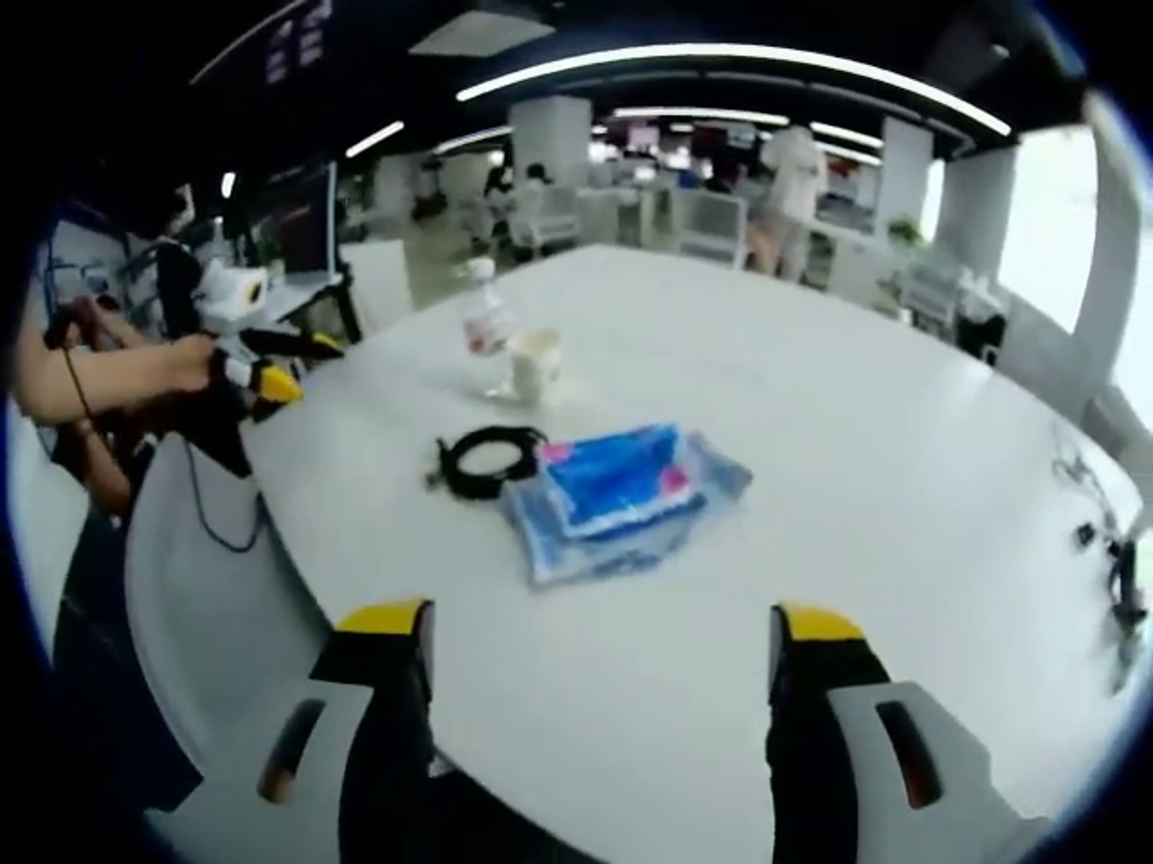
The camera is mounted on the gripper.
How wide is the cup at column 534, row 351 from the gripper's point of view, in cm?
Around 5.6 cm, I'd say.

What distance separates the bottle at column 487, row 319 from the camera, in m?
Depth: 0.425 m.

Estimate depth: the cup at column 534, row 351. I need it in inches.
17.8 in, roughly.

